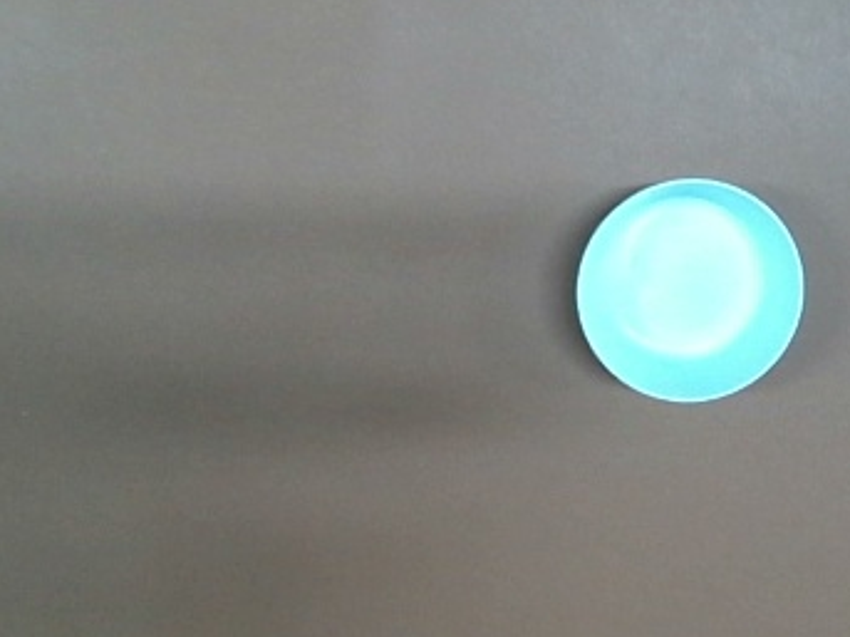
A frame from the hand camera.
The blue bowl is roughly 12.3 cm across.
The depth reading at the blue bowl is 54.1 cm.
